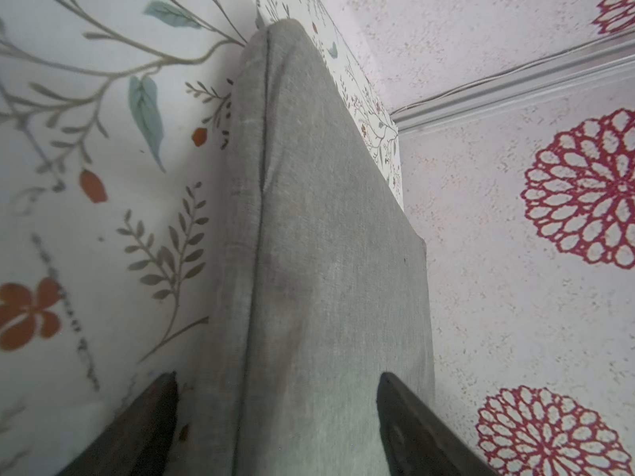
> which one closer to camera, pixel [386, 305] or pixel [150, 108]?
pixel [150, 108]
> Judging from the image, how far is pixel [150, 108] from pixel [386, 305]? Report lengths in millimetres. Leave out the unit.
194
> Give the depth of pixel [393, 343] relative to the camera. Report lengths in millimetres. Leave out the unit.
220
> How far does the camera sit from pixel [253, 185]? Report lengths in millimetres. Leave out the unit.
95
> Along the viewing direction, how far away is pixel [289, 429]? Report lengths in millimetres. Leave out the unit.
97
